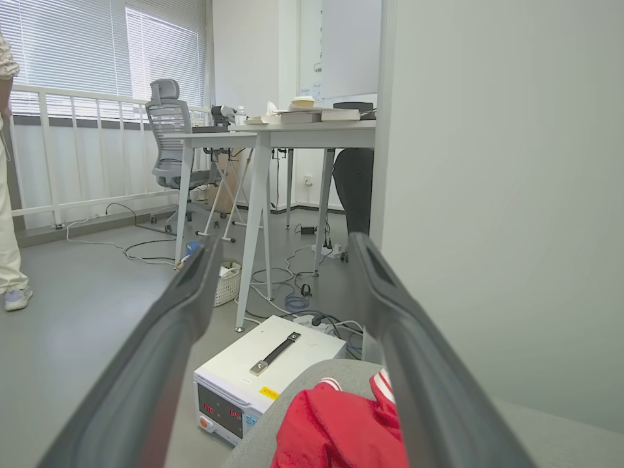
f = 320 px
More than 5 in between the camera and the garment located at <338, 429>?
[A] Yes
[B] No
A
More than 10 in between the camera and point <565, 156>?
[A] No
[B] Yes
B
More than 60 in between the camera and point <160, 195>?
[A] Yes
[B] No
A
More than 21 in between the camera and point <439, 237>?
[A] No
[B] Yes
B
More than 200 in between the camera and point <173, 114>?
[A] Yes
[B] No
B
